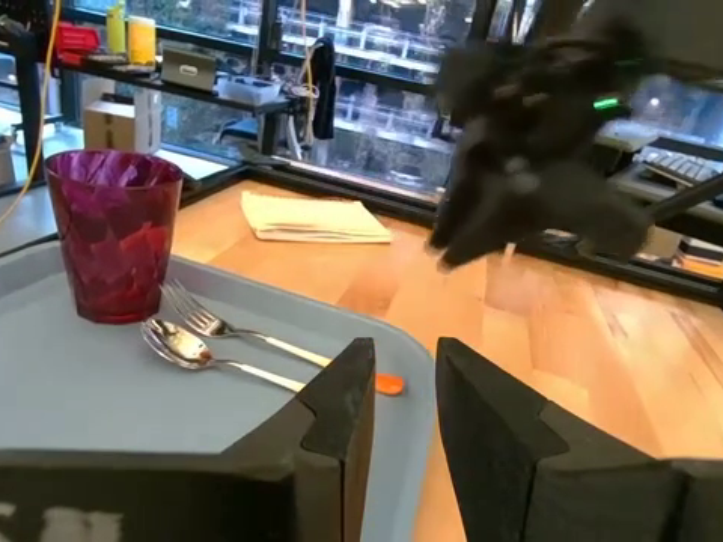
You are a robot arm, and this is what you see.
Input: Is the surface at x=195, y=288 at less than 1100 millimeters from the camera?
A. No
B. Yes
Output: B. Yes
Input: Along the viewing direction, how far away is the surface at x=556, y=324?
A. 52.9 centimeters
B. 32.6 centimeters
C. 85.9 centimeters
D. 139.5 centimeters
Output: A. 52.9 centimeters
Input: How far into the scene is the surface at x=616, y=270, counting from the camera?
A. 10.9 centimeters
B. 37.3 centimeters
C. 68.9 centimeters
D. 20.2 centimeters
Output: C. 68.9 centimeters
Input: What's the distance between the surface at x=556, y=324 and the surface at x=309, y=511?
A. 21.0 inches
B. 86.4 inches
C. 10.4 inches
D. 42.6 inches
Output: A. 21.0 inches
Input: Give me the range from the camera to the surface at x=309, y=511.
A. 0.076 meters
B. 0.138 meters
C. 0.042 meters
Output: C. 0.042 meters
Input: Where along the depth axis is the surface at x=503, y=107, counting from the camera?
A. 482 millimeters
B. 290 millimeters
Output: B. 290 millimeters
